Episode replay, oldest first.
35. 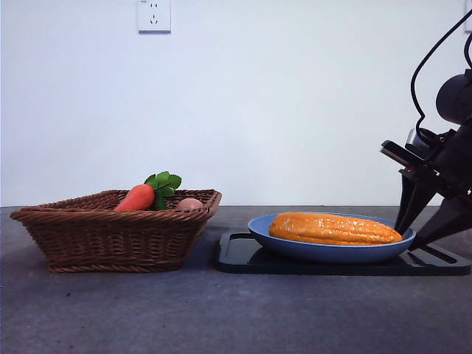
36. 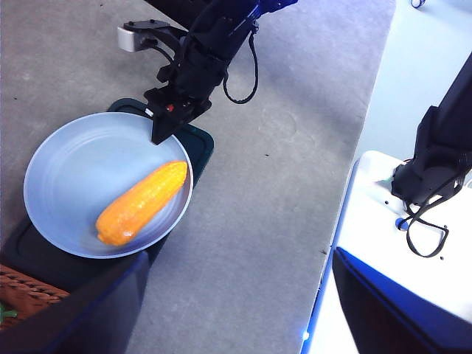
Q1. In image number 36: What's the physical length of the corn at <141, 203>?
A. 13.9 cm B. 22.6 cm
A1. A. 13.9 cm

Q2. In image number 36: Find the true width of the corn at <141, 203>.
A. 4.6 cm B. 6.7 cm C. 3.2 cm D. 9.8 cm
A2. A. 4.6 cm

